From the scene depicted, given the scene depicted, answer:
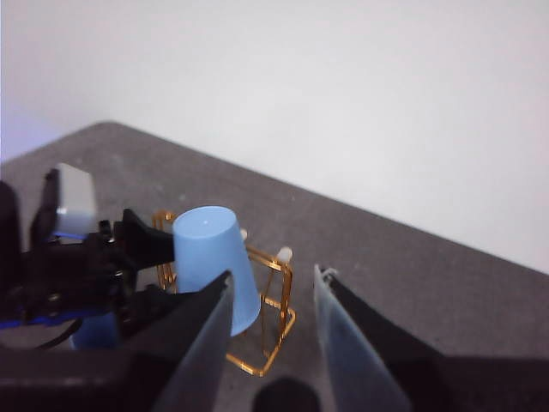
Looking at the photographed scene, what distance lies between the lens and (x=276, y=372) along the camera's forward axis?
0.572 m

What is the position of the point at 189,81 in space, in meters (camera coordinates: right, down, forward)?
(-0.222, -0.295, 0.932)

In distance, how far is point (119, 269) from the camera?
0.359m

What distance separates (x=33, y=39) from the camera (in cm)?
104.4

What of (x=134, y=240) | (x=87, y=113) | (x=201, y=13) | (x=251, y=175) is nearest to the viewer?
(x=134, y=240)

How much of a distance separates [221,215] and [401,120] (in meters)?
0.549

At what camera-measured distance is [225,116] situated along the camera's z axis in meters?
0.948

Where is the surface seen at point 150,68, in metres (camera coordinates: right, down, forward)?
(-0.321, -0.335, 0.954)

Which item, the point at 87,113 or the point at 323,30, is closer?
the point at 323,30

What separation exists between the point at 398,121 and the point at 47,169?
792 millimetres

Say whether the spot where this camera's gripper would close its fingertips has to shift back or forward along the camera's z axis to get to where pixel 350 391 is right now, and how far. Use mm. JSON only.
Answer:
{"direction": "back", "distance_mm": 36}

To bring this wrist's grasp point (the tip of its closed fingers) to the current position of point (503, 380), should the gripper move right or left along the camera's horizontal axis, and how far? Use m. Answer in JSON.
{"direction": "right", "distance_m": 0.032}

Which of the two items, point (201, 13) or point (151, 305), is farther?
point (201, 13)

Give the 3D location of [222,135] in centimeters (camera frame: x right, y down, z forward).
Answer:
(-14.9, -17.7, 98.3)

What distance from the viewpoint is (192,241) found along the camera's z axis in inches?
12.67

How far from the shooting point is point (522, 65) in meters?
0.634

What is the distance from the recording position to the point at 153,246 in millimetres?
396

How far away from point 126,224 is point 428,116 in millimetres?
593

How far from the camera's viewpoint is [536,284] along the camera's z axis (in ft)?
2.561

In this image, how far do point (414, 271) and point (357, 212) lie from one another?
7.83 inches

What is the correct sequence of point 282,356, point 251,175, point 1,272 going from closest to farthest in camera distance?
1. point 1,272
2. point 282,356
3. point 251,175

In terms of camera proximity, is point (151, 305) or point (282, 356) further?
point (282, 356)

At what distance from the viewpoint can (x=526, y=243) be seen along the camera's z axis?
31.37 inches

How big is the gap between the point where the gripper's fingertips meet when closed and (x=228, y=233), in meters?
0.201

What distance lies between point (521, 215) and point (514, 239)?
61 millimetres

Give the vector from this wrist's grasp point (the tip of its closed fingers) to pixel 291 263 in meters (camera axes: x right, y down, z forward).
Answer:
(0.019, 0.090, 0.621)

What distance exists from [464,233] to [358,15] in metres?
0.503
